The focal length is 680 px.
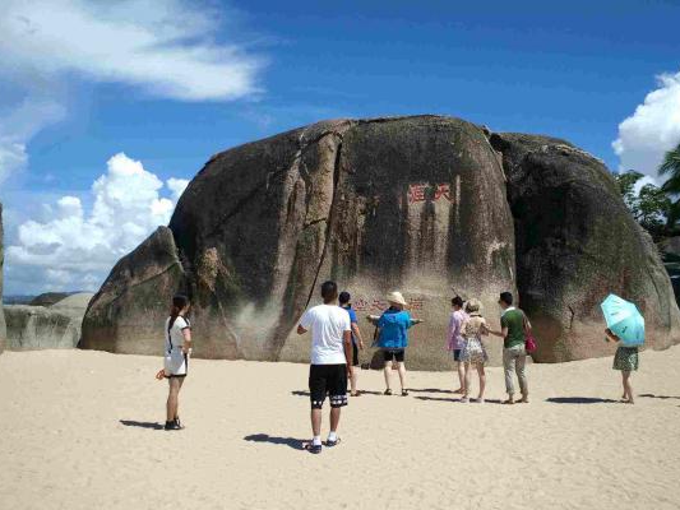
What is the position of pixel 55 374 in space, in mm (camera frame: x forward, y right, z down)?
(11524, -4748, 1991)

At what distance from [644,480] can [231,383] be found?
678 centimetres

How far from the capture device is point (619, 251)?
12852 mm

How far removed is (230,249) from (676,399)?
8.98m

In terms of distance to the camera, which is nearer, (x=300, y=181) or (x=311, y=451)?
(x=311, y=451)

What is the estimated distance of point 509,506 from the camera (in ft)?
16.3

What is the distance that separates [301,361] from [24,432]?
246 inches

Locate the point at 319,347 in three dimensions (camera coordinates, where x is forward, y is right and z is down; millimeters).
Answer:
(6578, -196, 891)

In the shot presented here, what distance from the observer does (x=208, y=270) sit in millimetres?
14589

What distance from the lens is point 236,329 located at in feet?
45.4

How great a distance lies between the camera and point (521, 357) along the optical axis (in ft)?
29.9

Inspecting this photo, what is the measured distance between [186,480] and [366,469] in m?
1.52

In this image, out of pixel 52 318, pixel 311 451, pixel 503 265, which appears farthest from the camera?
pixel 52 318

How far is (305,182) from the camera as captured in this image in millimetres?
14259

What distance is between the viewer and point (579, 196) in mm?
13113

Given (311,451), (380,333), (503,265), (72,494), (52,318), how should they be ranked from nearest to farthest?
(72,494)
(311,451)
(380,333)
(503,265)
(52,318)

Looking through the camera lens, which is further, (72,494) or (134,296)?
(134,296)

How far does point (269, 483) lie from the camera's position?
5.55 metres

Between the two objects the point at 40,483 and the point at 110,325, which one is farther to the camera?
the point at 110,325

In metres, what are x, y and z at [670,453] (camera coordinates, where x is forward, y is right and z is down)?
(6.41, 3.14, 1.89)

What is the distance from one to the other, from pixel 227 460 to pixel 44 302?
24475 millimetres

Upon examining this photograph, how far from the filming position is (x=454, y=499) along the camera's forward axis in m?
5.16

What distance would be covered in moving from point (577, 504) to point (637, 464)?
1355mm
